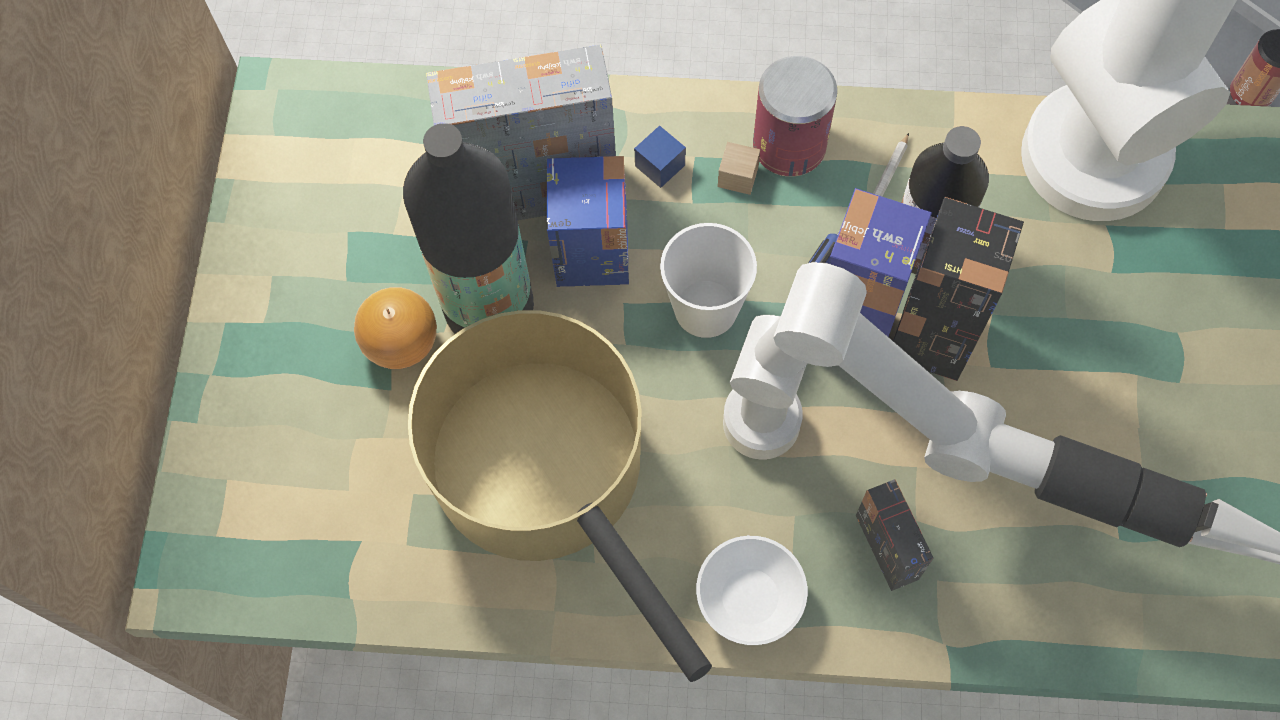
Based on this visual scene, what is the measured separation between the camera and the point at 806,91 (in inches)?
53.85

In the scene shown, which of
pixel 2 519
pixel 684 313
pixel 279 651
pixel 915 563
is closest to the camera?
pixel 2 519

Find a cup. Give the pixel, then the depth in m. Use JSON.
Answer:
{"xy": [708, 277], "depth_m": 1.408}

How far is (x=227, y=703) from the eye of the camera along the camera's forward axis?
165.5cm

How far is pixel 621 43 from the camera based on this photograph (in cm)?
225.5

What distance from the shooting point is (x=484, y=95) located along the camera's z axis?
127.2 cm

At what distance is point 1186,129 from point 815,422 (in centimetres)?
42.7

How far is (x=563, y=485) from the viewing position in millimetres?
1339

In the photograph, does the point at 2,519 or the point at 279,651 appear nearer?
the point at 2,519

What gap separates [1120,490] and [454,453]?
1.927ft

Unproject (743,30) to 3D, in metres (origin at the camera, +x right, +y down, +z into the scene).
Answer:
(0.160, -0.510, 2.260)

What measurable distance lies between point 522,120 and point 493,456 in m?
0.31

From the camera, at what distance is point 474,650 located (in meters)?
1.29

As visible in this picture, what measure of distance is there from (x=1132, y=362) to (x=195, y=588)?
0.89 meters

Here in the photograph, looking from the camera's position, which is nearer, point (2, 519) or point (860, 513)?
point (2, 519)

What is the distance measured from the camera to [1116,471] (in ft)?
3.92

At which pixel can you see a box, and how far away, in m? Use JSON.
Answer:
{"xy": [893, 535], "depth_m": 1.237}

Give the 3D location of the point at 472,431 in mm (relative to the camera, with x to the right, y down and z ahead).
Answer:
(-156, 67, 1360)

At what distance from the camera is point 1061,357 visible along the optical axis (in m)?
1.38
